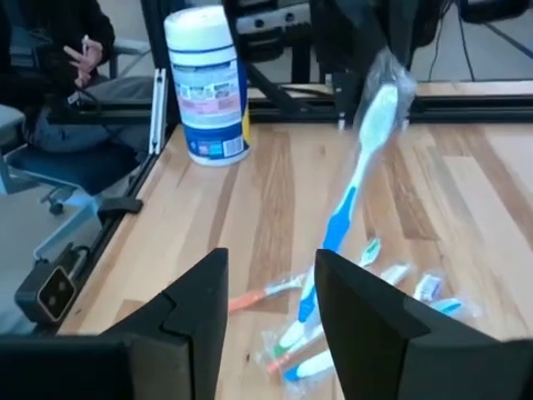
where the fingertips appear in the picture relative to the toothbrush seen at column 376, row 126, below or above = Below.
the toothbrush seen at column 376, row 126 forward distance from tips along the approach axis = 7 centimeters.
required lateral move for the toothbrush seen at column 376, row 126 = Right.
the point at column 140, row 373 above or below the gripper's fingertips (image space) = Below.
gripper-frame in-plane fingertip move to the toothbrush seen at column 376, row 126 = Right by 5 centimeters, then up by 3 centimeters.
